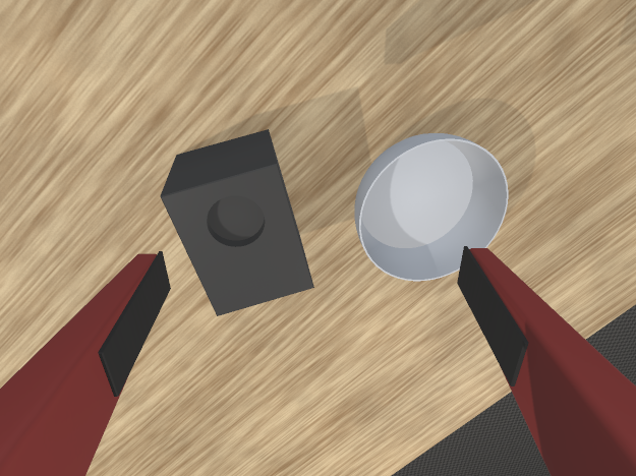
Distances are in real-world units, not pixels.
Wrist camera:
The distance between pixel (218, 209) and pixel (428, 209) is 13.8 centimeters.
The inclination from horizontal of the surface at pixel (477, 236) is 84 deg.
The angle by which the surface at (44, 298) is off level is 0 deg.
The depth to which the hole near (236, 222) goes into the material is 0.6 centimeters.
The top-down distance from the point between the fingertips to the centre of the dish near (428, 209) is 9.2 centimeters.
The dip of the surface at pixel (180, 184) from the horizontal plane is 90 deg.
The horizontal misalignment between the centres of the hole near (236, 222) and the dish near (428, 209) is 11.1 centimeters.
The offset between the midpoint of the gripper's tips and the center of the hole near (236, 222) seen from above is 3.1 centimeters.
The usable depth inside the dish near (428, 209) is 2.8 centimeters.
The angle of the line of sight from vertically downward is 30 deg.
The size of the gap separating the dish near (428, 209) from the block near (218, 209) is 3.3 centimeters.
